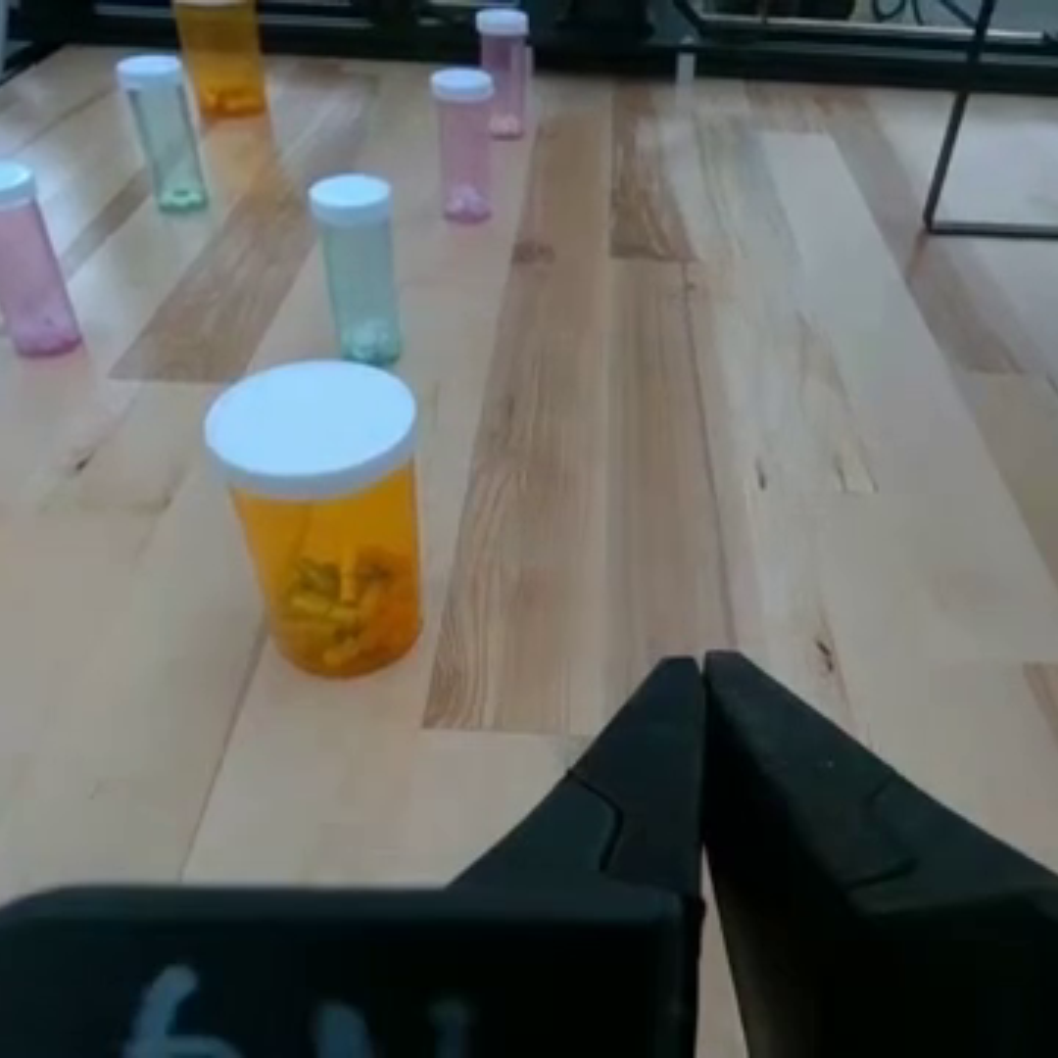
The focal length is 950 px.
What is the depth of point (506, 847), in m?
0.064
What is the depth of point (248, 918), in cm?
3.3
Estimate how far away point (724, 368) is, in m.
0.362
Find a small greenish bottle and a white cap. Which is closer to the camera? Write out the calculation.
Small greenish bottle: pixel (151, 77), depth ≈ 40.0 cm
White cap: pixel (310, 430), depth ≈ 20.4 cm
Compare the depths: 20.4 < 40.0
Closer to the camera: white cap
